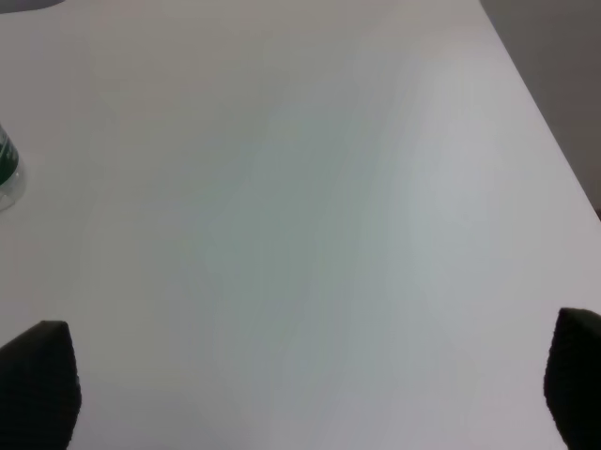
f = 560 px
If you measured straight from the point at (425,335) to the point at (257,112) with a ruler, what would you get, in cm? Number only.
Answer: 23.4
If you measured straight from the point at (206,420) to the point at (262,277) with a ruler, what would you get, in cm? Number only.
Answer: 9.8
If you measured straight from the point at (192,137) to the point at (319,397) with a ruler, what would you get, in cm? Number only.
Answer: 23.5
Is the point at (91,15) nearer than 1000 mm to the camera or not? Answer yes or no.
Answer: yes
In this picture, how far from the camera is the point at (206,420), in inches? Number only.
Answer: 12.4
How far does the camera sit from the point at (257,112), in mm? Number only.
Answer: 472
